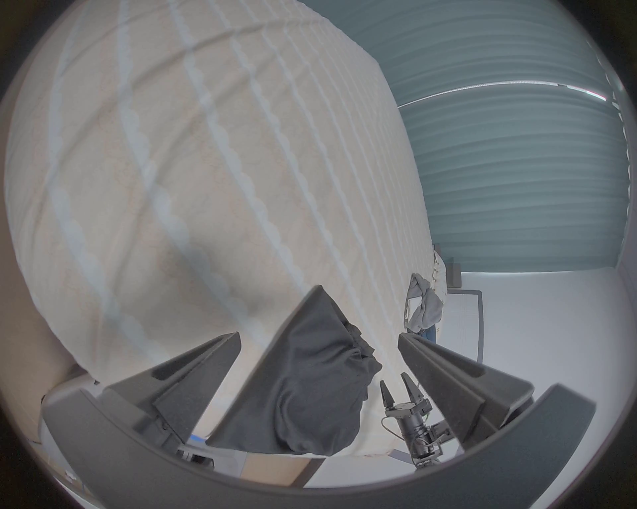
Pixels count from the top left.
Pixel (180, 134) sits 0.104m from the camera.
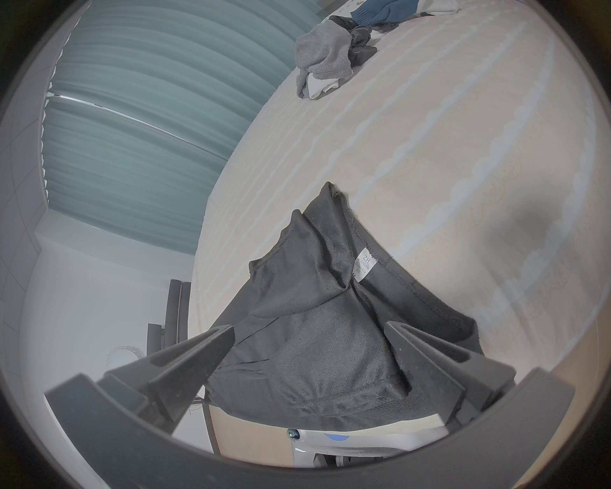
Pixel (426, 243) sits 0.110m from the camera.
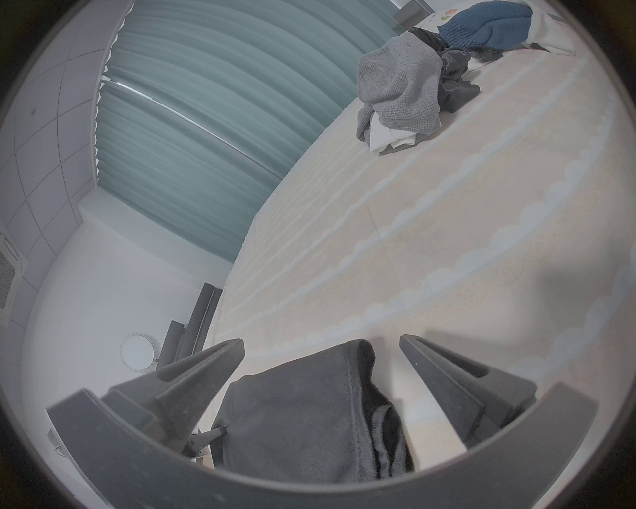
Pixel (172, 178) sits 1.413m from the camera.
